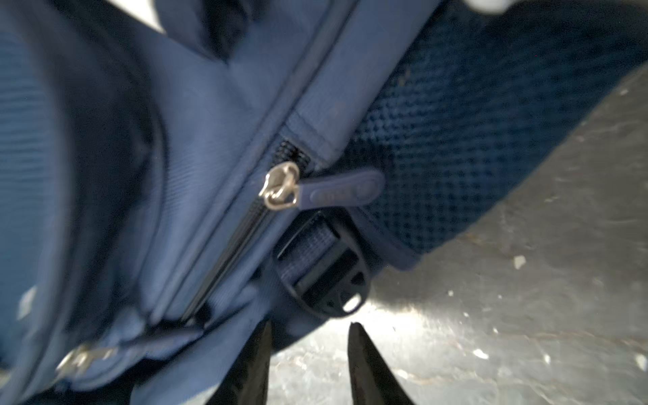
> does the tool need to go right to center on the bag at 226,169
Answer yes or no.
no
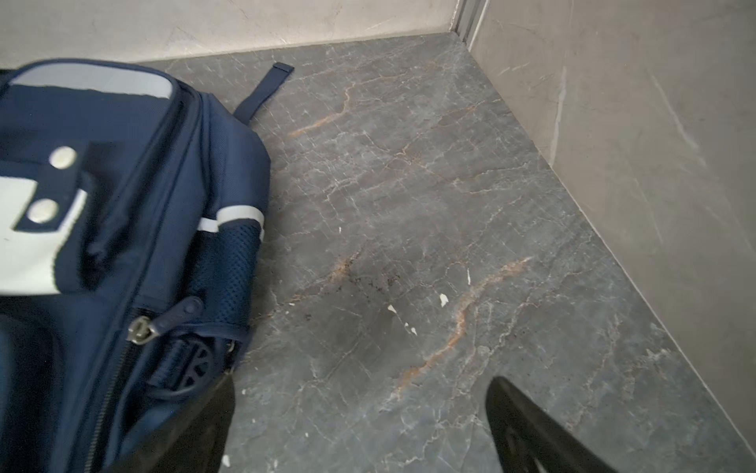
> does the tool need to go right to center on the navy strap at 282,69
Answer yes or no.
no
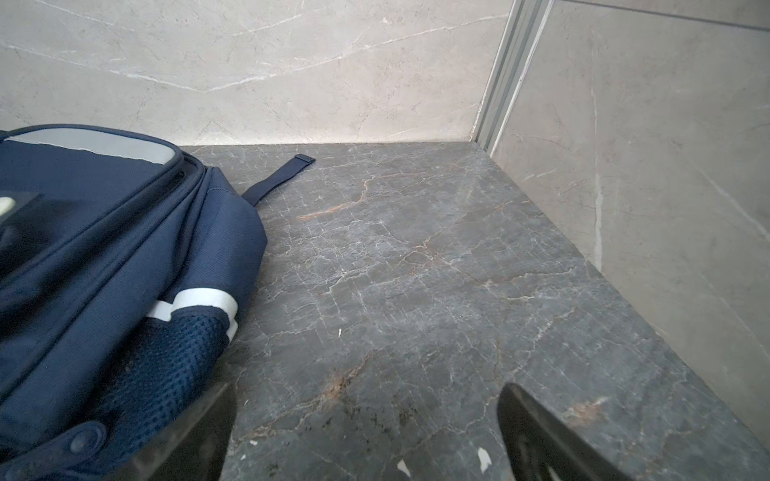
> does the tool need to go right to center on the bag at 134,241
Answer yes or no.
no
